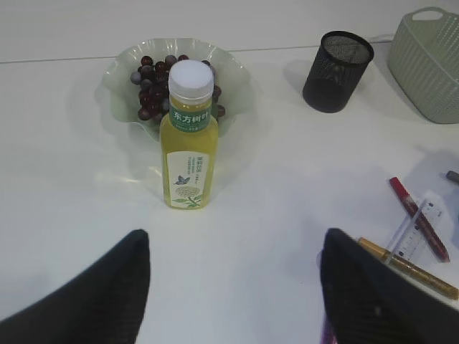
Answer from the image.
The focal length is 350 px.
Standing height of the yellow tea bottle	20.4 centimetres.
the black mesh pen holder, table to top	10.3 centimetres.
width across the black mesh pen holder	7.5 centimetres.
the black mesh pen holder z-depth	59.6 centimetres.
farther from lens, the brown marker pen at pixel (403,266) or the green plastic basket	The green plastic basket.
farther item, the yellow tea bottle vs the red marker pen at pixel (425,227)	The red marker pen.
